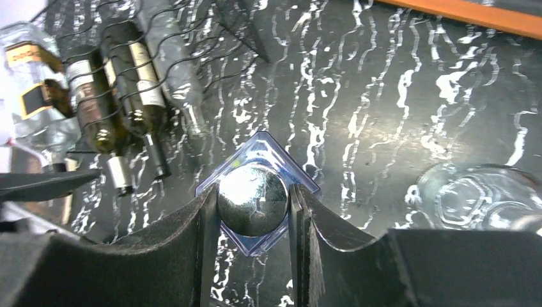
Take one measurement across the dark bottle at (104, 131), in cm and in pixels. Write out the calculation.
Physical span ≈ 28.7 cm
Edge pixels: (75, 47), (127, 194)
Span in the image = √((127 - 75)² + (194 - 47)²) = 156 px
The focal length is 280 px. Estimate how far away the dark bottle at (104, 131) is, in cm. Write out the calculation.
Depth = focal length · physical span / span in the image = 280 · 28.7 / 156 = 51.5 cm
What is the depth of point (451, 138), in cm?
36.0
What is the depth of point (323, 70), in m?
0.421
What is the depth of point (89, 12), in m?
0.602
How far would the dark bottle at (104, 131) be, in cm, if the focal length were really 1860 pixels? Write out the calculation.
Depth = focal length · physical span / span in the image = 1860 · 28.7 / 156 = 342.2 cm
